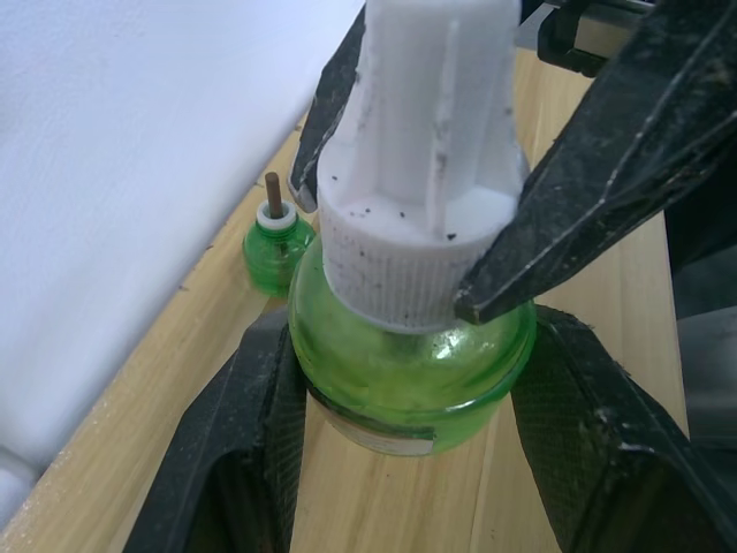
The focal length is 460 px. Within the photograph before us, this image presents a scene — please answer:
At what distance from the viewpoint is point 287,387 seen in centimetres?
6.8

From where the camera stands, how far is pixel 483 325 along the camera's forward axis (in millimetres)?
64

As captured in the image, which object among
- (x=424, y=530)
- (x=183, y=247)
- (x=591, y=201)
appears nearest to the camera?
(x=591, y=201)

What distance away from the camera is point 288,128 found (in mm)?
366

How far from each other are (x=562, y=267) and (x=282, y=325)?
44 millimetres

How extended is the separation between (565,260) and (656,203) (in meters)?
0.01

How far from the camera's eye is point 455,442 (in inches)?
3.04

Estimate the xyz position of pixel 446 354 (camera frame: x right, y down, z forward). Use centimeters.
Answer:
(1.1, 1.1, 6.4)

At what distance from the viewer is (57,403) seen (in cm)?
22.7

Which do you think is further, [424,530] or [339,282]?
[424,530]

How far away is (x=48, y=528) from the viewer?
192mm

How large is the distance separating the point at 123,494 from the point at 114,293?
0.345 feet

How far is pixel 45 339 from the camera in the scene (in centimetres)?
22.2

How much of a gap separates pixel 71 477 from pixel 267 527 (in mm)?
195

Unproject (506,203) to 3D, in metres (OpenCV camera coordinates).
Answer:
(0.018, -0.009, 0.060)

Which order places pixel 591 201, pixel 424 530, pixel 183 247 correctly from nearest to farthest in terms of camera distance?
1. pixel 591 201
2. pixel 424 530
3. pixel 183 247

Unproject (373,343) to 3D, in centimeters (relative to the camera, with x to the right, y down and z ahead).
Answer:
(0.1, 1.0, 6.5)

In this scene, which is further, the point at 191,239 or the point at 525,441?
the point at 191,239

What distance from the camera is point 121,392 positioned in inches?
9.00

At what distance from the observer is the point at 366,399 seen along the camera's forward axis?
6.7cm

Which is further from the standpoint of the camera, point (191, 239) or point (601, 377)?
point (191, 239)

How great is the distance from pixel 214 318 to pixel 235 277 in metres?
0.03

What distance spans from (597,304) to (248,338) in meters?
0.26
